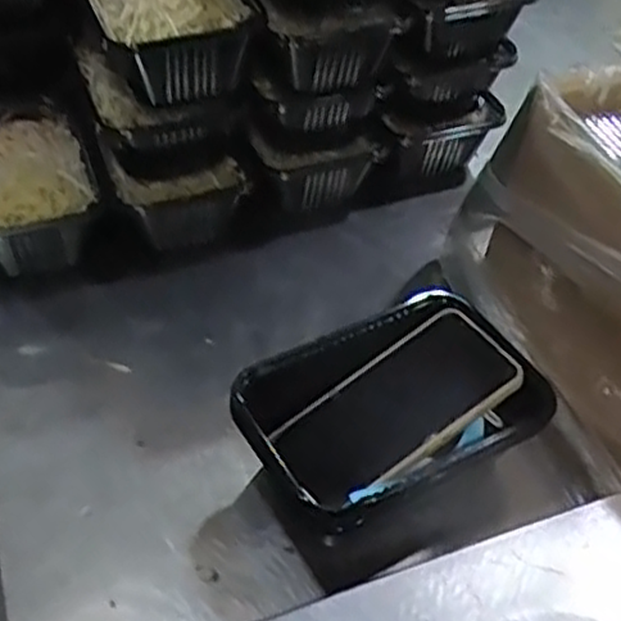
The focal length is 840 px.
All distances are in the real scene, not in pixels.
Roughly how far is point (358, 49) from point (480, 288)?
202 mm

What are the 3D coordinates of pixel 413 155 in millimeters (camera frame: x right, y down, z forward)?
(94, -142, 775)

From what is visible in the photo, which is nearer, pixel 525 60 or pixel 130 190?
pixel 130 190

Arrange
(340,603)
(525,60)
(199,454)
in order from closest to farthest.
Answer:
(340,603)
(199,454)
(525,60)

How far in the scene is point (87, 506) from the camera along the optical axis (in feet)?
1.77

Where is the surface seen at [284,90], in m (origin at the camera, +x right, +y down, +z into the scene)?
(-0.021, -0.171, 0.655)

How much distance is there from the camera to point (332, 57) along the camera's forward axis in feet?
2.08

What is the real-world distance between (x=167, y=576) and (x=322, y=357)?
0.548ft

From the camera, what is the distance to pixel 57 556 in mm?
512

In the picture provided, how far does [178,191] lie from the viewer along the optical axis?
2.201 ft

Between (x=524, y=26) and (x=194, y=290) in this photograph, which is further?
(x=524, y=26)

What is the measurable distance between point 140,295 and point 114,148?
0.399ft

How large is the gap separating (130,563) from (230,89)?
1.139 ft

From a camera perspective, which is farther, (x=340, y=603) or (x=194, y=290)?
(x=194, y=290)

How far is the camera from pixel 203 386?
0.62m

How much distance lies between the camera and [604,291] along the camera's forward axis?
49.5 centimetres

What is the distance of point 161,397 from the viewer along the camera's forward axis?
61.6cm

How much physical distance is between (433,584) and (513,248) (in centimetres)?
25.8

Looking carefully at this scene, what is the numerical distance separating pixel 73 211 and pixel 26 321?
0.10 m

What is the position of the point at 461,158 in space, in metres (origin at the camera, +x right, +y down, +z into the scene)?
(0.139, -0.140, 0.782)

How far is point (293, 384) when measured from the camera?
542 mm

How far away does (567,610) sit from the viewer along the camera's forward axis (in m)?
0.39

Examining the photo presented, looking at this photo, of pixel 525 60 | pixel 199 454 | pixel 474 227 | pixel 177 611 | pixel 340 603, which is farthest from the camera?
pixel 525 60
